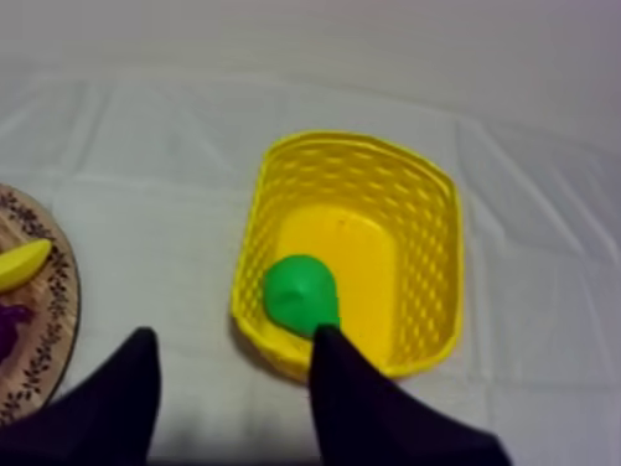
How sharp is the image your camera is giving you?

It is rather soft and blurry, with little fine detail.

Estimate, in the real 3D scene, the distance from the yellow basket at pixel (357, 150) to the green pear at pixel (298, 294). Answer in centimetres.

14.3 cm

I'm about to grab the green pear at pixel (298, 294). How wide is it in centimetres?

6.3 cm

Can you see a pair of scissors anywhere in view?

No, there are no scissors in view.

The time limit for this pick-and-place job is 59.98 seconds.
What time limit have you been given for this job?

59.98 seconds

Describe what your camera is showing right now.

A yellow basket holding a green object sits on a white covering, with part of a round, pattern-rimmed plate carrying a yellow item and a purple item at the left, and two dark gripper fingers at the bottom.

